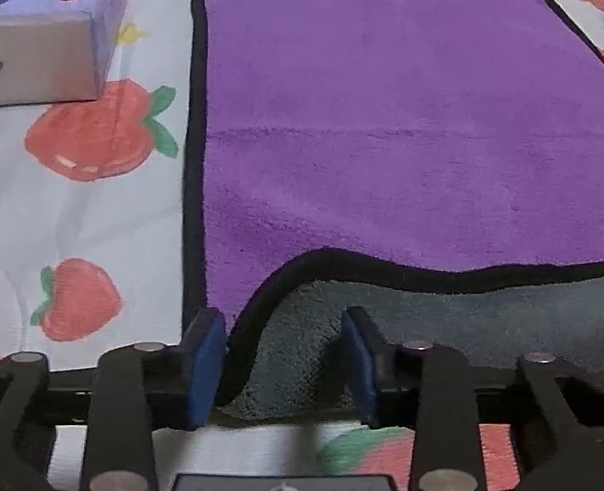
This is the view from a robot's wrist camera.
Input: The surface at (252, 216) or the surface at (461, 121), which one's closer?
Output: The surface at (252, 216) is closer.
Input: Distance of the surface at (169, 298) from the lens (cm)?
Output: It's about 20.3 cm away.
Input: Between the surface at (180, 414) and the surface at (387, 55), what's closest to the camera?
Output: The nearer one is the surface at (180, 414).
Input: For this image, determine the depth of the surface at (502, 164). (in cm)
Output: That's 26.4 cm.
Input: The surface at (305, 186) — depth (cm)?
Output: Around 24.1 cm.
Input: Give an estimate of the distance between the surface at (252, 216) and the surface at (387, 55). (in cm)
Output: They're about 15.1 cm apart.
